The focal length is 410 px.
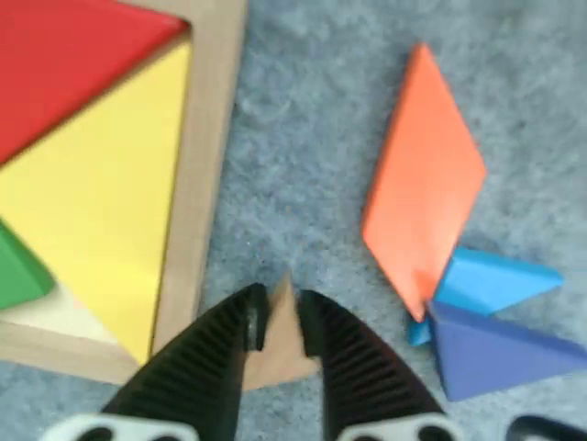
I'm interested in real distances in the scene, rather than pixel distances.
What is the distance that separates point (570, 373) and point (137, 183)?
15.6 cm

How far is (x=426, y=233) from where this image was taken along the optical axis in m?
0.115

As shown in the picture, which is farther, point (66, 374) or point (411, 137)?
point (66, 374)

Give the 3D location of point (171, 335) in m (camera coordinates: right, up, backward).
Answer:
(-0.042, -0.036, -0.131)

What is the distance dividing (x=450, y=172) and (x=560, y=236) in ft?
0.149

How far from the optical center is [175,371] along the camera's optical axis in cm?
8.7

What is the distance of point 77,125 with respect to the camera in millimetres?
104

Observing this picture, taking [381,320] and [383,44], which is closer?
[383,44]

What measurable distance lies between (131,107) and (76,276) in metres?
0.054

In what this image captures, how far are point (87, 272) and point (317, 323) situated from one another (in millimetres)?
69

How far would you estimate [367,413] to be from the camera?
8.0 cm

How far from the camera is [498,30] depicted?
102 mm

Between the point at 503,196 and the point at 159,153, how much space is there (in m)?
0.096

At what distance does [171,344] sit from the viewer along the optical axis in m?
0.094

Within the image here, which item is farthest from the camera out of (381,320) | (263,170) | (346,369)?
(381,320)

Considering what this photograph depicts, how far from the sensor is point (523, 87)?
0.107 metres

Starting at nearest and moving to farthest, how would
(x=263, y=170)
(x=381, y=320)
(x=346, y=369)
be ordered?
1. (x=346, y=369)
2. (x=263, y=170)
3. (x=381, y=320)

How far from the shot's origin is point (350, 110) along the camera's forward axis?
0.111 meters

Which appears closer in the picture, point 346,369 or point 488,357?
point 346,369

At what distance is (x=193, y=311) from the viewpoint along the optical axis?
129 mm

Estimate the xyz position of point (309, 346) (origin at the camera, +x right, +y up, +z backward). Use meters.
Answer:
(0.001, -0.032, -0.104)

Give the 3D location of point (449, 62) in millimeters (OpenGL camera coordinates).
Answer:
(37, 40, -105)
